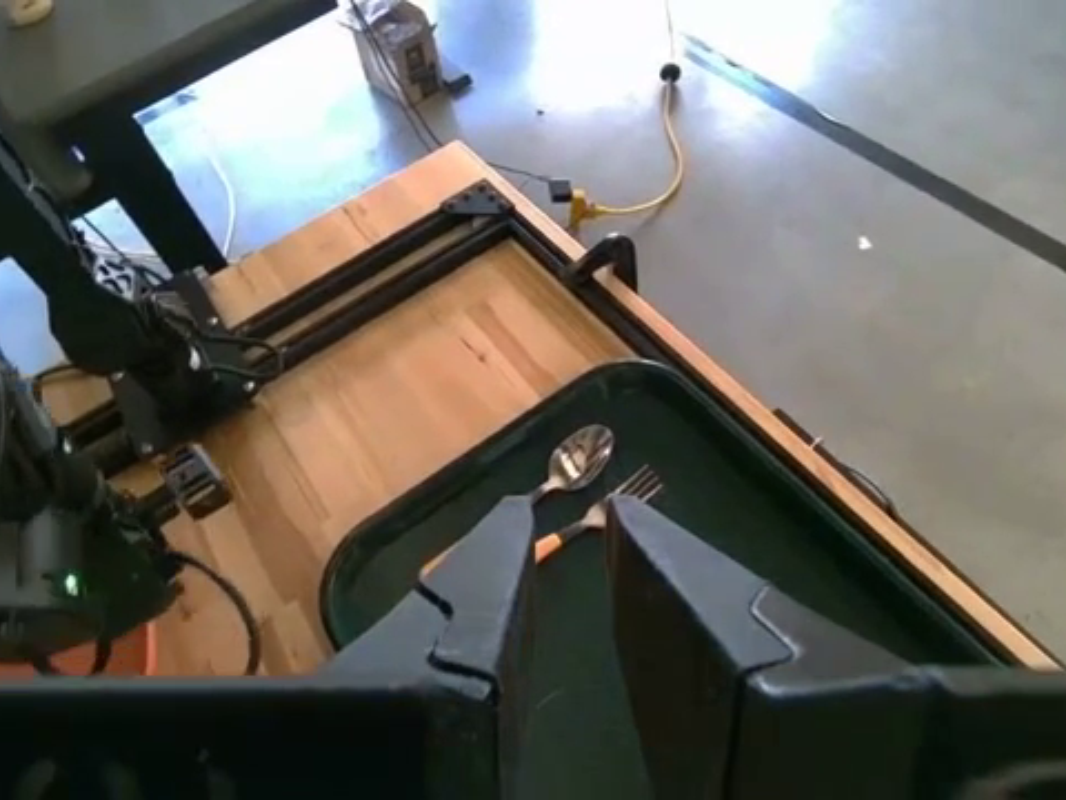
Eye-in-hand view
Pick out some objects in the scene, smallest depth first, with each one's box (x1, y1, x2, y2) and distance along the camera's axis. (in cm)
1. dark green tray: [320, 362, 997, 800]; 57.7 cm
2. metal spoon: [531, 424, 615, 504]; 59.6 cm
3. yellow extension cord: [569, 0, 686, 231]; 192.6 cm
4. cardboard box: [342, 0, 442, 104]; 230.0 cm

